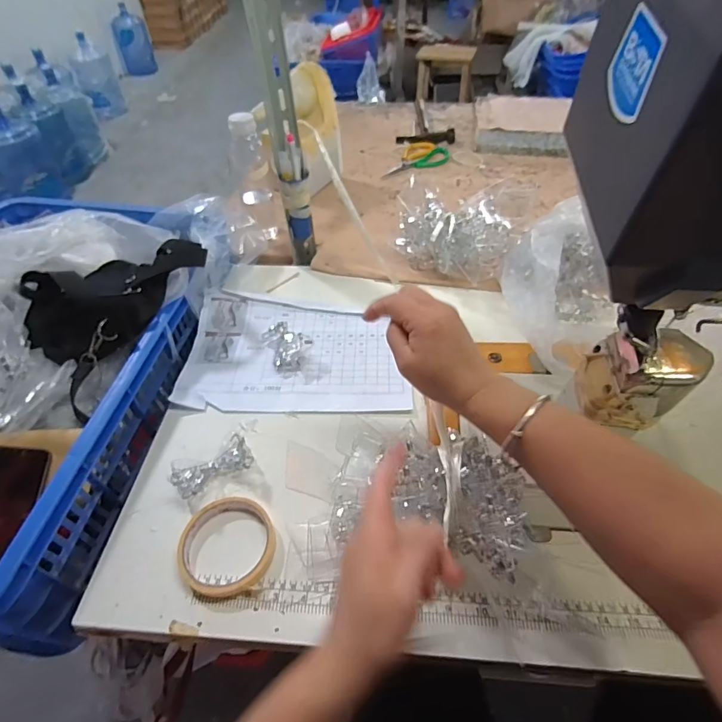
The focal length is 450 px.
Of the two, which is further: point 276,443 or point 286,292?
point 286,292

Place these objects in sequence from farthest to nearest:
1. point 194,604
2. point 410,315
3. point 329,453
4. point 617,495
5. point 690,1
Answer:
point 329,453, point 194,604, point 410,315, point 617,495, point 690,1

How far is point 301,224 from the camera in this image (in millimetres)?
689

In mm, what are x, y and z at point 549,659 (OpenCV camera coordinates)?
(154, 243, 363)

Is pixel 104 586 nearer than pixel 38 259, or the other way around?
pixel 104 586

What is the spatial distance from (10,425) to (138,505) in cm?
17.0

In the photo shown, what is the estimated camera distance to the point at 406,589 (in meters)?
0.274

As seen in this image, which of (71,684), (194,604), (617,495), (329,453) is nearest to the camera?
(617,495)

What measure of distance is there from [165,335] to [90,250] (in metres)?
0.216

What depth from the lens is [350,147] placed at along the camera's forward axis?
3.360 ft

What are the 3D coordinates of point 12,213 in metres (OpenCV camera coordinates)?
(-0.580, -0.244, 0.743)

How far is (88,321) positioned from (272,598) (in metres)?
0.390

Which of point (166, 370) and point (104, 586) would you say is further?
point (166, 370)

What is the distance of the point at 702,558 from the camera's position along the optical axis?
24.4 cm

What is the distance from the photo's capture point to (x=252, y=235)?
0.701 meters

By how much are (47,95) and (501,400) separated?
2568 millimetres

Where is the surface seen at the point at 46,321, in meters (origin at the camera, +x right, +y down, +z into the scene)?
(-0.392, -0.049, 0.557)

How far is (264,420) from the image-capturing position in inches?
20.87

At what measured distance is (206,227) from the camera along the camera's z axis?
65.4 centimetres

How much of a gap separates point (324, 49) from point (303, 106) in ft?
6.080

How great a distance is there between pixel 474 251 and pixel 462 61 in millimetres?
2089

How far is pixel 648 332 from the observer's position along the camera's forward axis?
1.011 feet

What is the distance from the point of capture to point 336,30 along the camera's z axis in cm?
228.1
